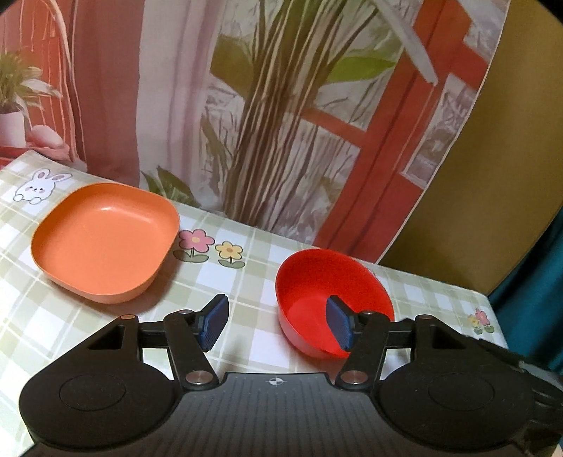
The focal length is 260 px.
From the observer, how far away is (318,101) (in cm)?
26.0

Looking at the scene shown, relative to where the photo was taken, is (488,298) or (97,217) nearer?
(97,217)

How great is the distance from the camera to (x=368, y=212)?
343 millimetres

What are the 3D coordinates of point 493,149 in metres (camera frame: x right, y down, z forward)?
(0.308, -0.126, 0.264)

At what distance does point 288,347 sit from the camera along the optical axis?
0.748 ft

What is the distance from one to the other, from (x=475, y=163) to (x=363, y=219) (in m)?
0.191

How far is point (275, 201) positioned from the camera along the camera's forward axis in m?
0.364

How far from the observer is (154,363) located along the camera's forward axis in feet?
0.568

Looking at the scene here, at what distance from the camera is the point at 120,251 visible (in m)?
0.239

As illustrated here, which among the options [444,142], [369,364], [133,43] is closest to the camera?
[369,364]

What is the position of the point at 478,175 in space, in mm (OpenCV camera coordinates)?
(292, -90, 292)

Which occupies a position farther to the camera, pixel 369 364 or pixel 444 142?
pixel 444 142

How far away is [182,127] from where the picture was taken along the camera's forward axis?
29.8 cm

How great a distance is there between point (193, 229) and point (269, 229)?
0.126m

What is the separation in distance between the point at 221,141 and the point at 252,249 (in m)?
0.139

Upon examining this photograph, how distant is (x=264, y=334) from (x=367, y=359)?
17.7 centimetres

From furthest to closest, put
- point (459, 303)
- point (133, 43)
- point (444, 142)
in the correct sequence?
point (459, 303) → point (444, 142) → point (133, 43)

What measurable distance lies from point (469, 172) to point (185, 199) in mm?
422

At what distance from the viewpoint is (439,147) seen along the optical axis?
0.269 metres

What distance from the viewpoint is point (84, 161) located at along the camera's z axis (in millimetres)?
344

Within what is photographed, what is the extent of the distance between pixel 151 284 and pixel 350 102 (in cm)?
28.0

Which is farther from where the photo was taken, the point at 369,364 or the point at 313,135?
the point at 313,135

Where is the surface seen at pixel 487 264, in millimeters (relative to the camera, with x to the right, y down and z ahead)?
(400, 50, 380)
